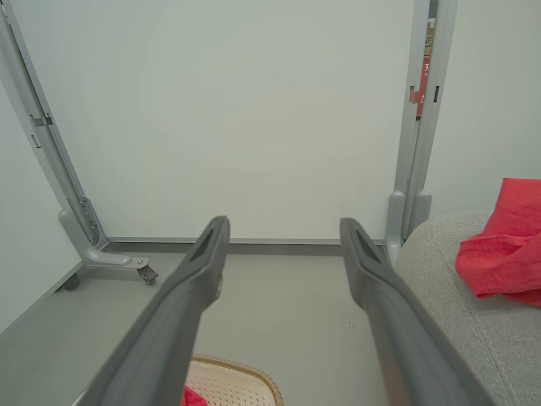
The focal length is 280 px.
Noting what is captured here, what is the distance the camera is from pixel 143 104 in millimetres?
725

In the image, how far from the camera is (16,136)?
2.138 feet

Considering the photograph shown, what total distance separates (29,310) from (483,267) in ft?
3.11

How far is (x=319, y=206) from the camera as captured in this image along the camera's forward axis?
787 mm

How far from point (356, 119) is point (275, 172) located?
0.25 metres

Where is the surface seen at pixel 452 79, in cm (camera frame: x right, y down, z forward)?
(40.7, -27.6, 59.6)

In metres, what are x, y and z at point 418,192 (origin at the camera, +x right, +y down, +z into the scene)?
(0.394, -0.029, 0.721)

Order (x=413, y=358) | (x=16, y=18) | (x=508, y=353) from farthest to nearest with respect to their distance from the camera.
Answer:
(x=16, y=18), (x=508, y=353), (x=413, y=358)

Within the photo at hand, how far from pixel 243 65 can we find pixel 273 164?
0.25 metres

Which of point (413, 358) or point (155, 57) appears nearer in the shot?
point (413, 358)

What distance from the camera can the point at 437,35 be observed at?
566 mm

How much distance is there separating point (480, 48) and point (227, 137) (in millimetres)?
607

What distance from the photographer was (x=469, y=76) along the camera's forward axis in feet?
1.93

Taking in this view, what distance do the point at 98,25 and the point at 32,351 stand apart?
822 millimetres

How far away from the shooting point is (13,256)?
25.63 inches

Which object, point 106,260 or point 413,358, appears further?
point 106,260

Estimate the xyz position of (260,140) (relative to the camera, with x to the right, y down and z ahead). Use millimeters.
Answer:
(-26, -164, 724)

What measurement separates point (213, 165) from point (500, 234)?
655mm

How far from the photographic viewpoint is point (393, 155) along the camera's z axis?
2.270ft

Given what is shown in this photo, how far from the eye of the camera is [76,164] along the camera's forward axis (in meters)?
0.84

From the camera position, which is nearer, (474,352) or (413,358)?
(413,358)

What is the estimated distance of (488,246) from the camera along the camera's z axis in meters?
0.29

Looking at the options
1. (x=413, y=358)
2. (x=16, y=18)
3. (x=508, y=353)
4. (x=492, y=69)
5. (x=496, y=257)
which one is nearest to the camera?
(x=413, y=358)
